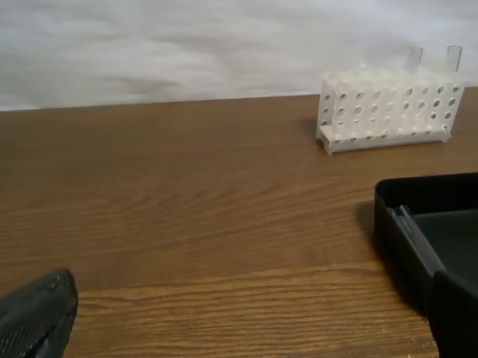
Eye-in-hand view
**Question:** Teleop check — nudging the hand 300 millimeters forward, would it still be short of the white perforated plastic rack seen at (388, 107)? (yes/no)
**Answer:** yes

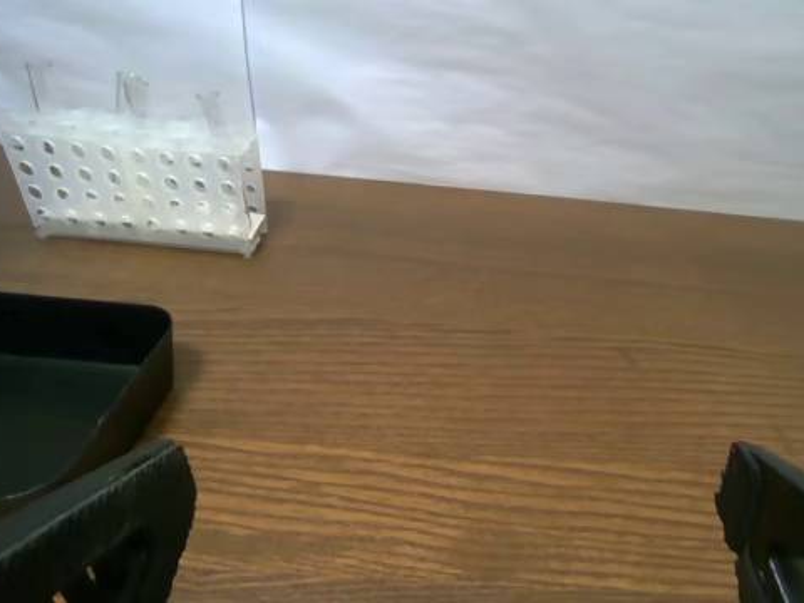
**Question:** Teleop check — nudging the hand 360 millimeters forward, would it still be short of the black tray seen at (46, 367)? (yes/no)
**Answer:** no

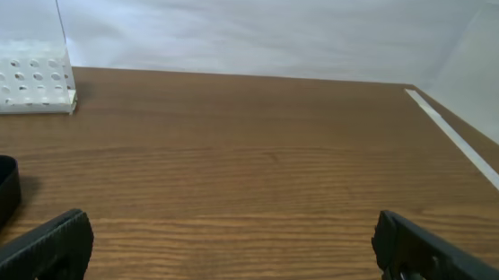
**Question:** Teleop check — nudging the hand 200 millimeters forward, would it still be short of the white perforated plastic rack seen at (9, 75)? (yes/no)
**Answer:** yes

